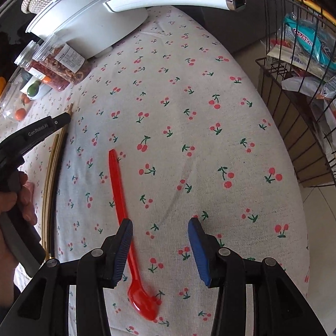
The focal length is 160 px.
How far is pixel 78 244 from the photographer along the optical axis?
0.518ft

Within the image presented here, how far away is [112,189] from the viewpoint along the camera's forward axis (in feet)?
0.518

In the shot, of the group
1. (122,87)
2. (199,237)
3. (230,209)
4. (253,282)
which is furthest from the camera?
(122,87)

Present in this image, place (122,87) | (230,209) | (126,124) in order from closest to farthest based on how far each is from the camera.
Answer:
(230,209) → (126,124) → (122,87)

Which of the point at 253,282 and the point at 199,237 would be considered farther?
the point at 199,237

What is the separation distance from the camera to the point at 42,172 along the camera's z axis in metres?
0.222

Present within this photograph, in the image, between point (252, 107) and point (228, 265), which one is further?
point (252, 107)

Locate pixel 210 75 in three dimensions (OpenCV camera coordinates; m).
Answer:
(0.048, -0.106, 0.156)

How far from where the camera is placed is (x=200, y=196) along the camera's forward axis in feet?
0.421

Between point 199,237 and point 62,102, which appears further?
point 62,102

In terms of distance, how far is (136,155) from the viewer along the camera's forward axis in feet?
0.527

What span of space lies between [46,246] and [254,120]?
12.18 inches

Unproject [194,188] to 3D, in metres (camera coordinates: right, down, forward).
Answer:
(0.022, 0.017, 0.132)

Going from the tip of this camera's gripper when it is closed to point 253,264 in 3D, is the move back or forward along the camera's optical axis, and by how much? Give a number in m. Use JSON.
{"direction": "back", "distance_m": 0.059}

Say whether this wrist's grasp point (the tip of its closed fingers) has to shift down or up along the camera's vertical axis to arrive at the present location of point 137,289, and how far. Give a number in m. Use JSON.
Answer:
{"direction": "down", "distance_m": 0.070}

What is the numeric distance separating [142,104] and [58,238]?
216mm

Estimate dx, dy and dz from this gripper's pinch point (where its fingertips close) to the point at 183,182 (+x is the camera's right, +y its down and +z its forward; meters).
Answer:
(0.018, -0.035, 0.011)

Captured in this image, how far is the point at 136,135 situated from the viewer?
0.167m

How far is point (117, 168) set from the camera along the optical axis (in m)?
0.163

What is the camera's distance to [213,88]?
151mm

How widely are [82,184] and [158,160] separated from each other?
4.16 inches

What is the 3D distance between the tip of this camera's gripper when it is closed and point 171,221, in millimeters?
10

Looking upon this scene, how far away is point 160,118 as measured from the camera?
0.532ft

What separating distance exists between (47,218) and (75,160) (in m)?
0.100

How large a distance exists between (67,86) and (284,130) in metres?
0.497

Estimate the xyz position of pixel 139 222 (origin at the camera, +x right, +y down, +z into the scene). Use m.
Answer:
(-0.027, 0.051, 0.141)

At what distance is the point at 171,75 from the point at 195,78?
0.104ft
